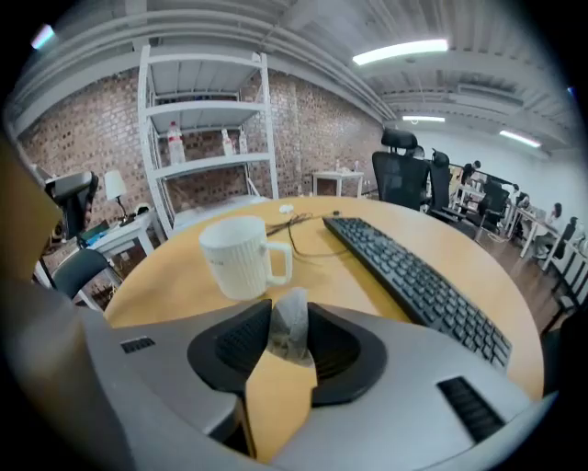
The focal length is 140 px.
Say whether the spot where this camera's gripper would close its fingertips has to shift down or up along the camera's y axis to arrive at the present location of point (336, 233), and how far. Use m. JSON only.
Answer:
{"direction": "up", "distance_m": 0.056}

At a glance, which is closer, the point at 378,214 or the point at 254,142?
the point at 378,214

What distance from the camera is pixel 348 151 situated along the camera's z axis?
2.59 metres

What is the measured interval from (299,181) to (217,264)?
217.4 centimetres

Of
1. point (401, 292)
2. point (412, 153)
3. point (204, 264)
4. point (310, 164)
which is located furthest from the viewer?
point (310, 164)

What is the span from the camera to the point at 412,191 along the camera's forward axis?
0.90m

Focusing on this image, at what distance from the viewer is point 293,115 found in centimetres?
163.7

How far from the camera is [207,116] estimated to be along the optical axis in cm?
78.2

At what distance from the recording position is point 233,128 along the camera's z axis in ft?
4.05

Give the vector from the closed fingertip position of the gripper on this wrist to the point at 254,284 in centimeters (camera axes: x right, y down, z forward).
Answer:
(-5.0, 1.7, 7.8)

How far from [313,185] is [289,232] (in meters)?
2.14

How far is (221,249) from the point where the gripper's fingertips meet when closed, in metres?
0.09

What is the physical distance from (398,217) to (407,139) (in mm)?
912

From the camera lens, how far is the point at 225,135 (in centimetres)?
82.7

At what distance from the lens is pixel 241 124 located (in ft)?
3.91

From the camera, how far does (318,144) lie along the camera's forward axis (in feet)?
6.86

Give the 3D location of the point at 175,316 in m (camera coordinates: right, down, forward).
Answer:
(-0.184, 0.128, 0.157)

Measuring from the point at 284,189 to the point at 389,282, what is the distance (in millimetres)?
2010

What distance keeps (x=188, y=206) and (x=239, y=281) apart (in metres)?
1.56

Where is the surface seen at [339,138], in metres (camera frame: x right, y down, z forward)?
(0.873, -1.864, 2.313)

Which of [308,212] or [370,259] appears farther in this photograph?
[308,212]

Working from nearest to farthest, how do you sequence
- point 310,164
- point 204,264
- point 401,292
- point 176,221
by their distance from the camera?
1. point 401,292
2. point 204,264
3. point 176,221
4. point 310,164

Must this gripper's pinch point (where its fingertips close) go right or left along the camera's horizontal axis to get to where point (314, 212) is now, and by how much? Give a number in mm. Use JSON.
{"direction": "right", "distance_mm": 79}

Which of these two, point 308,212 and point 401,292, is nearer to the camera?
point 401,292

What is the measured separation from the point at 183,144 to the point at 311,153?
1.80 m

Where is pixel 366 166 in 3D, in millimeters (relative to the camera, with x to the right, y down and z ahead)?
(1883, -1776, 3206)

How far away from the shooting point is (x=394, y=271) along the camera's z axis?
7.25 inches
